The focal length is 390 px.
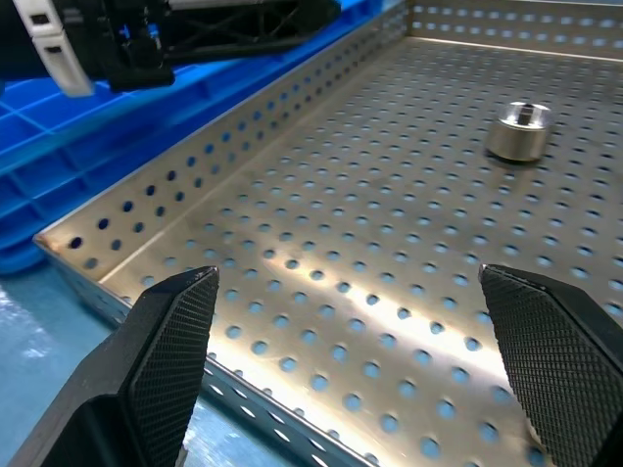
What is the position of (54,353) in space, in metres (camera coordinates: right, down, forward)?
(-0.121, 0.057, 0.179)

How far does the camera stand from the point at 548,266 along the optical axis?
192 millimetres

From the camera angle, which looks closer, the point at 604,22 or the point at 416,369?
the point at 416,369

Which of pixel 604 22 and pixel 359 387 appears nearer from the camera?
pixel 359 387

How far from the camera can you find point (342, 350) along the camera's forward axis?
0.17 meters

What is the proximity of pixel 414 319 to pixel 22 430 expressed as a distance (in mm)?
171

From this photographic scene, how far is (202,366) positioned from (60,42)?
146 millimetres

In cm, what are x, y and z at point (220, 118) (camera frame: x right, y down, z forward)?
(-5.7, -7.1, 24.0)

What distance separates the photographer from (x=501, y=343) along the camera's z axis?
9.4 cm

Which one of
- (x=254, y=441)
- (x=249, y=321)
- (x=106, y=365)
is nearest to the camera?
(x=106, y=365)

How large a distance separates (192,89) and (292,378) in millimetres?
190

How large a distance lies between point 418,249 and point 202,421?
0.432 feet

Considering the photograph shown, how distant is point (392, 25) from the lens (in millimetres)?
388

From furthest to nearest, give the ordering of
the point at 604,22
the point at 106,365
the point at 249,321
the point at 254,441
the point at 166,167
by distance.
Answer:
the point at 604,22 → the point at 166,167 → the point at 249,321 → the point at 254,441 → the point at 106,365

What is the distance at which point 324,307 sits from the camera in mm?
185

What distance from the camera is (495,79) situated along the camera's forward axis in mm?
336

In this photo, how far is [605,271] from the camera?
0.19 meters

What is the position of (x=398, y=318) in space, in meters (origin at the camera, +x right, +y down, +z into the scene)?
(0.039, 0.039, 0.177)

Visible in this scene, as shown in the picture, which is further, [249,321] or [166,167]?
[166,167]

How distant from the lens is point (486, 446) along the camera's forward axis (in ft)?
0.45

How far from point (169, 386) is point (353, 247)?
0.494ft

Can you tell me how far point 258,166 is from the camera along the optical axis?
0.27 meters

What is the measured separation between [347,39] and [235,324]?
0.27 metres
